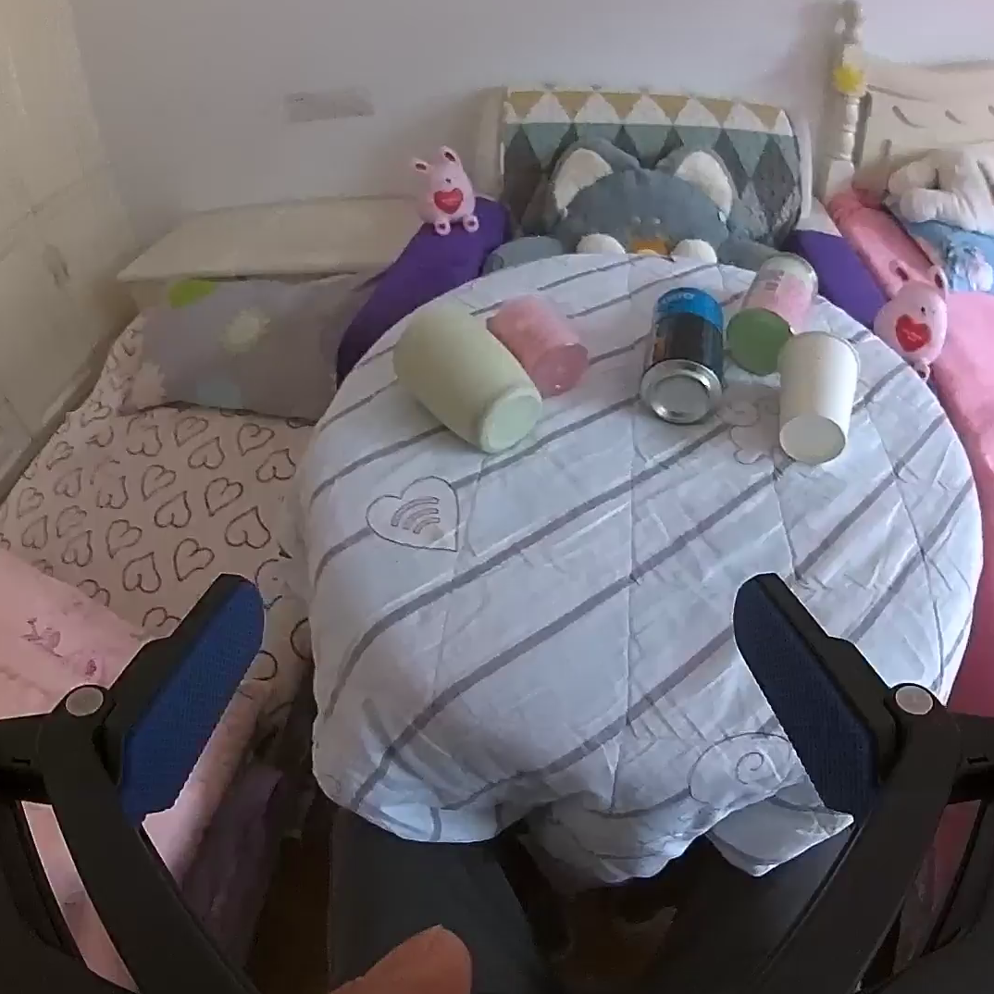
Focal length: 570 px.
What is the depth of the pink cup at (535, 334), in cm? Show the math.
Real size ≈ 9.0 cm
Endpoints: (508, 301), (577, 385)
Size in the image = √((577 - 508)² + (385 - 301)²) = 109 px
Distance = focal length × real size / size in the image = 570 × 9.0 / 109 = 47.1 cm
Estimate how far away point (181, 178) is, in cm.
158.6
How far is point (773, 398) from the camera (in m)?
0.446
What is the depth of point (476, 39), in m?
1.167
